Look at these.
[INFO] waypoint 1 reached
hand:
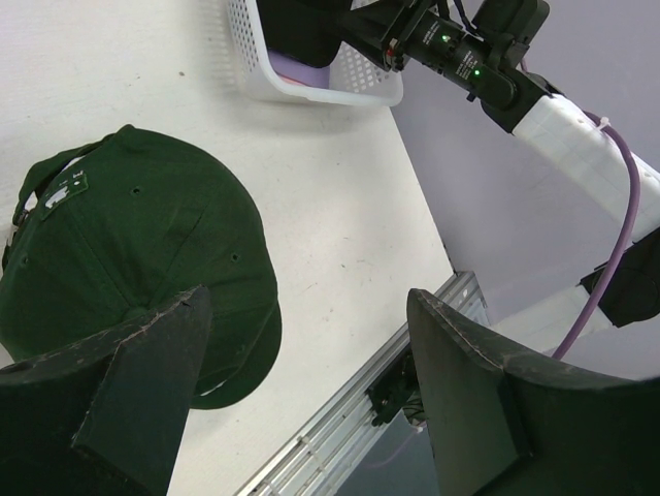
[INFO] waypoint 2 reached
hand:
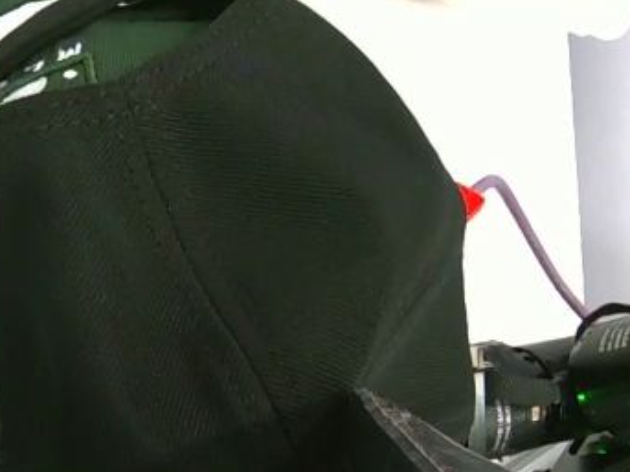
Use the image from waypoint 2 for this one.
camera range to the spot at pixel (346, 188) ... 16.4 centimetres.
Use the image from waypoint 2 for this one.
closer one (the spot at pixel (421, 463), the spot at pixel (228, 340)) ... The spot at pixel (421, 463).
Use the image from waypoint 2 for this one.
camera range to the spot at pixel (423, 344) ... 18.1 centimetres.
